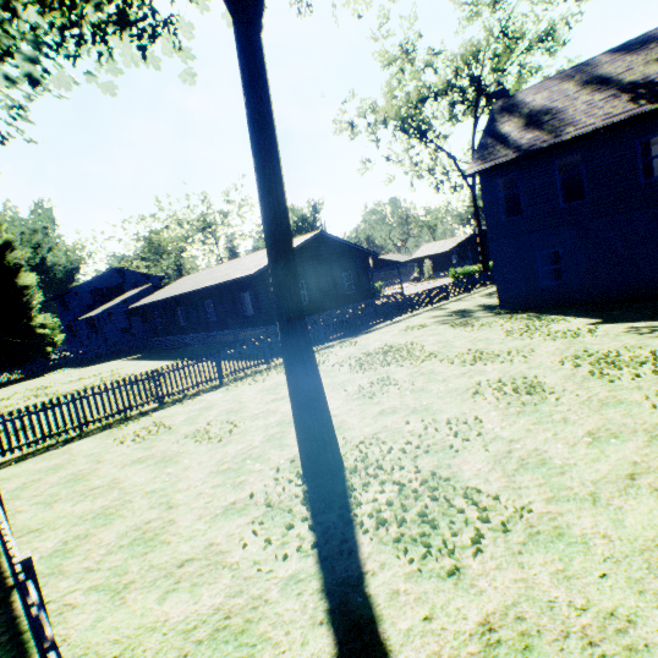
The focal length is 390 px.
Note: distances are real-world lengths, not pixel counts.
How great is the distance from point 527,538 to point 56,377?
35.4m

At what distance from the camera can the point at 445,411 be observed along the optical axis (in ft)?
26.8

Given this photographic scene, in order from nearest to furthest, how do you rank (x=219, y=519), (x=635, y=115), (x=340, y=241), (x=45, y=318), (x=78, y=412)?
1. (x=219, y=519)
2. (x=78, y=412)
3. (x=635, y=115)
4. (x=340, y=241)
5. (x=45, y=318)

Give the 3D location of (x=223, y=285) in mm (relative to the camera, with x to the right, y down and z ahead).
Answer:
(-7597, -3128, 27862)

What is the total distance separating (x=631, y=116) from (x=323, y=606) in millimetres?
19066

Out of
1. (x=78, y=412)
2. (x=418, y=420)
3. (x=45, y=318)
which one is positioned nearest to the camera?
(x=418, y=420)

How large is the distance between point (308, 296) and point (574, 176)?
16137mm

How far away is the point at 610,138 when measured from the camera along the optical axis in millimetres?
15460

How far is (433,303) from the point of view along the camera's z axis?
28.0 metres

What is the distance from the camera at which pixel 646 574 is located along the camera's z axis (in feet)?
11.7

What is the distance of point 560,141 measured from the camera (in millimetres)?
16370

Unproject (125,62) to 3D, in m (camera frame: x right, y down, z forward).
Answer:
(-5.63, -7.35, 10.55)

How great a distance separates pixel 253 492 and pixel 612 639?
4.74m

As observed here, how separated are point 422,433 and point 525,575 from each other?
3.57 m

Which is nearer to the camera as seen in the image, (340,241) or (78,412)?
(78,412)

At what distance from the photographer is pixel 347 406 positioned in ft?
31.8

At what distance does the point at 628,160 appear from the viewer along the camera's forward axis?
15265mm

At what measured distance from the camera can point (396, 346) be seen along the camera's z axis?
51.3ft

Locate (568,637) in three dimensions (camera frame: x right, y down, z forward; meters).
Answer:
(1.86, 2.41, 3.14)

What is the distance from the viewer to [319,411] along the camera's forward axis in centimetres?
625

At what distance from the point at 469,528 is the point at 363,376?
25.7 ft

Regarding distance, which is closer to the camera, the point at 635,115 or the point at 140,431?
the point at 140,431

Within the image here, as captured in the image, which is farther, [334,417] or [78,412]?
[78,412]
